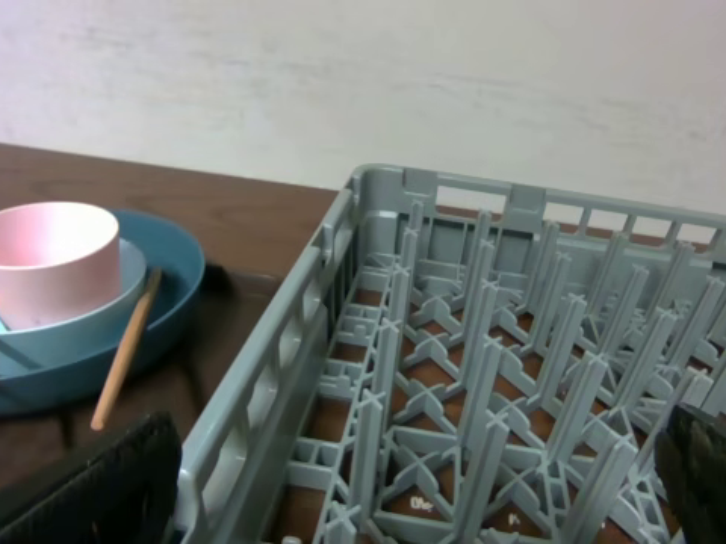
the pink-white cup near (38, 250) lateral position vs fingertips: Left 0.230 meters.
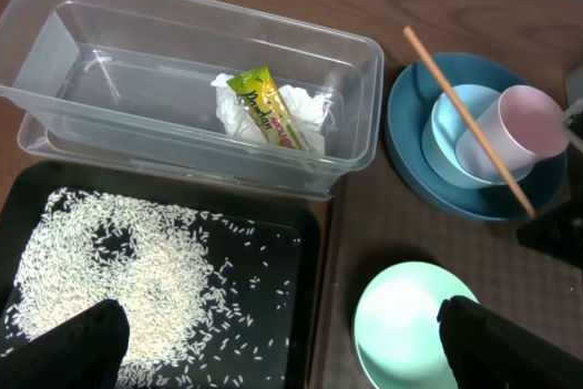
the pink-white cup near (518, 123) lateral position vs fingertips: Right 0.225 meters.
